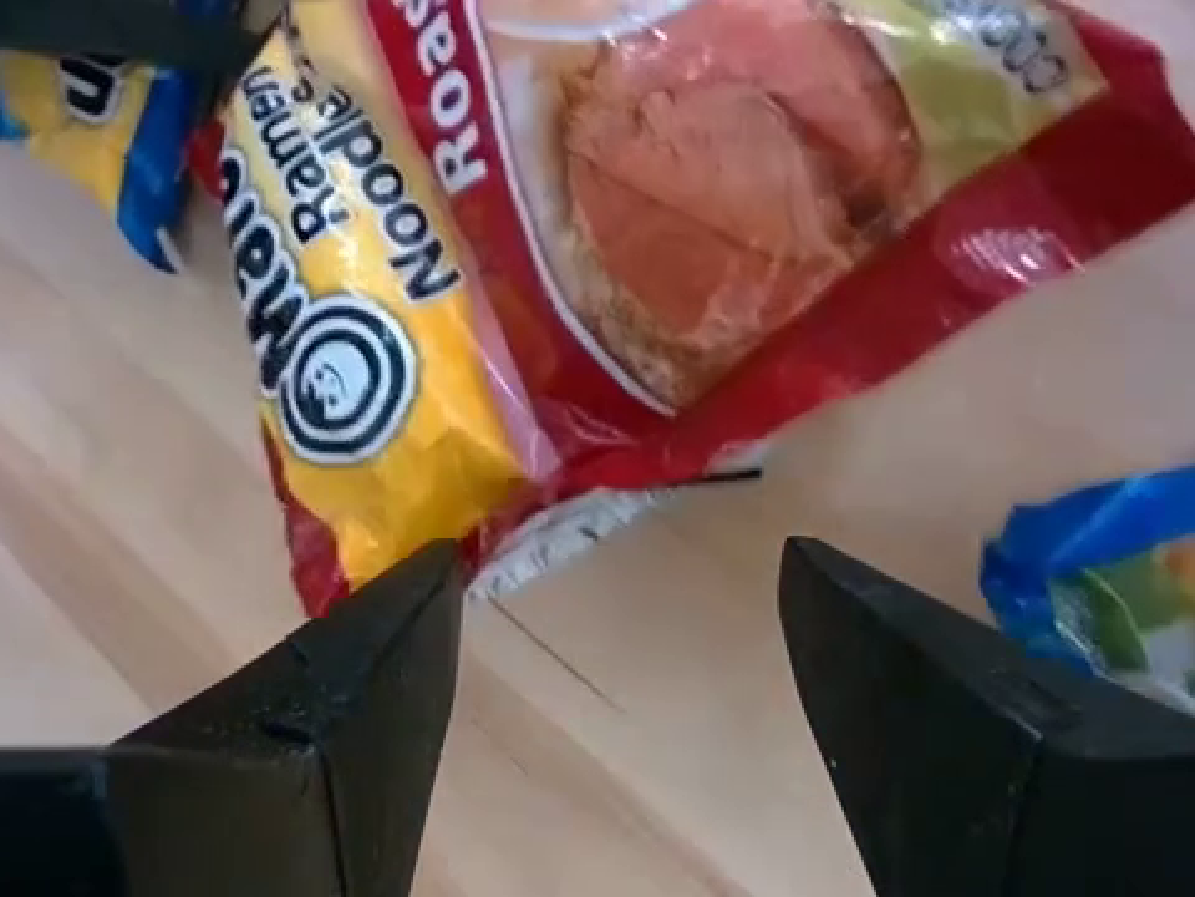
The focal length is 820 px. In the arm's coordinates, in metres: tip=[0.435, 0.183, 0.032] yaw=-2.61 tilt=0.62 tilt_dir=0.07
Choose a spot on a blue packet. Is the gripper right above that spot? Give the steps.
Blue packet: pixel (1173, 581)
Going straight down, the gripper lands at: (724, 541)
Error right in the image ≈ 0.059 m
Error up in the image ≈ 0.005 m (as if seen from straight overhead; perspective puts the point's pixel below the landing spot)
Image right, in the arm's axes = (cos(yaw), sin(yaw)) = (cos(-2.61), sin(-2.61)) = (-0.862, -0.507)
Image up, in the arm's axes = (-sin(yaw), cos(yaw)) = (0.507, -0.862)
Move = error right · image right + error up · image up = 0.059 · (-0.862, -0.507) + 0.005 · (0.507, -0.862) = (-0.048, -0.034) m
New position = tip + move = (0.435, 0.183) + (-0.048, -0.034) = (0.387, 0.149) m
Length of the move = √((-0.048)² + (-0.034)²) = 0.059 m
Lined up (within 0.02 m)? 0.059 ≥ 0.02, so no
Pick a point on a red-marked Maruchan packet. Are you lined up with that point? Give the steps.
Red-marked Maruchan packet: pixel (613, 220)
Going straight down, the gripper lands at: (724, 541)
Error right in the image ≈ -0.007 m
Error up in the image ≈ 0.048 m
Image right, in the arm's axes = (cos(yaw), sin(yaw)) = (cos(-2.61), sin(-2.61)) = (-0.862, -0.507)
Image up, in the arm's axes = (-sin(yaw), cos(yaw)) = (0.507, -0.862)
Move = error right · image right + error up · image up = -0.007 · (-0.862, -0.507) + 0.048 · (0.507, -0.862) = (0.030, -0.038) m
New position = tip + move = (0.435, 0.183) + (0.030, -0.038) = (0.465, 0.145) m
Length of the move = √(0.030² + (-0.038)²) = 0.048 m
Lined up (within 0.02 m)? 0.048 ≥ 0.02, so no
